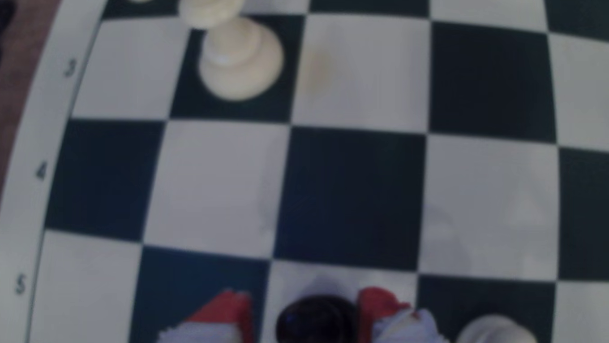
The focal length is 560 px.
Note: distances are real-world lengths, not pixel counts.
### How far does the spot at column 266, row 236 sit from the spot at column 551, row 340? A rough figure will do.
distance from the spot at column 551, row 340 to the spot at column 266, row 236 is roughly 0.08 m

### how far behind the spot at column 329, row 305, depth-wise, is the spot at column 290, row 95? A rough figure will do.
Along the viewing axis, the spot at column 290, row 95 lies beyond the spot at column 329, row 305 by 0.04 m.

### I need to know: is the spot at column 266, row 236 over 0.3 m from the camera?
no

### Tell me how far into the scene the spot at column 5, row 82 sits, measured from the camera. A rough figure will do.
The scene depth at the spot at column 5, row 82 is 0.18 m.

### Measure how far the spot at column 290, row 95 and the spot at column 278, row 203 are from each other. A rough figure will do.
A straight line from the spot at column 290, row 95 to the spot at column 278, row 203 would be 0.03 m long.

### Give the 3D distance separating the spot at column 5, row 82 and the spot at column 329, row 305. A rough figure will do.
Measured in 3D, the distance from the spot at column 5, row 82 to the spot at column 329, row 305 is 0.15 m.

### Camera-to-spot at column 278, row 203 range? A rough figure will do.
In this image, the depth of the spot at column 278, row 203 is roughly 0.14 m.

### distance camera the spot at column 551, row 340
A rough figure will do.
The camera is separated from the spot at column 551, row 340 by 0.12 m.

